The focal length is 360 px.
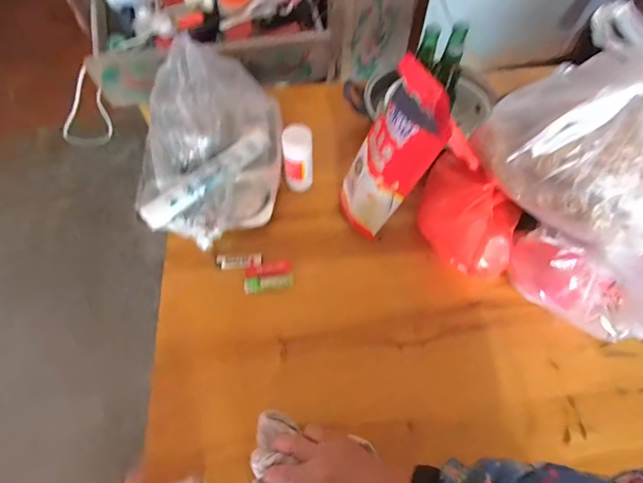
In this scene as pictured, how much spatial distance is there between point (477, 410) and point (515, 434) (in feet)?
0.174

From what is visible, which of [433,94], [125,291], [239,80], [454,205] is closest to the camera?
[433,94]

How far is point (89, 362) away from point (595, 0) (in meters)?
2.598

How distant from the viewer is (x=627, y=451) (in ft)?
1.579

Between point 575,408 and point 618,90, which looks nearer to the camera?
point 618,90

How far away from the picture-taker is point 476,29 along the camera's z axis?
1671 millimetres

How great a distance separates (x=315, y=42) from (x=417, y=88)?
0.480m

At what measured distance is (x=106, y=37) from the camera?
3.043 feet

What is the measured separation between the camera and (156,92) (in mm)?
626

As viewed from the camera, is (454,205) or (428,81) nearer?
(428,81)

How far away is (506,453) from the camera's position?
0.482 metres

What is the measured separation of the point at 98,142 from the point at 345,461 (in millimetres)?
1018

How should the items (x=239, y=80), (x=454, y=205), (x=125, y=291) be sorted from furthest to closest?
(x=125, y=291) → (x=239, y=80) → (x=454, y=205)

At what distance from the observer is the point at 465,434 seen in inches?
19.72

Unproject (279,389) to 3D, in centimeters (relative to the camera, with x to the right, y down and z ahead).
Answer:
(-6.2, 21.6, 52.0)

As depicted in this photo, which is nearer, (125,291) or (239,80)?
(239,80)

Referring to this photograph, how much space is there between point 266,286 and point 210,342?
12.0 centimetres

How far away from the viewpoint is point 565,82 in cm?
45.3

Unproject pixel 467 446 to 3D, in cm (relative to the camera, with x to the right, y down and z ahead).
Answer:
(20.3, 28.5, 49.4)

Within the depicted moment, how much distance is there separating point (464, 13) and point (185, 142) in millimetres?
1623

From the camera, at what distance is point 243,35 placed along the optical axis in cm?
84.3

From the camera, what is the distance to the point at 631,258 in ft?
1.393

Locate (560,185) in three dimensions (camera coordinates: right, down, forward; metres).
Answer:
(0.287, -0.067, 0.428)
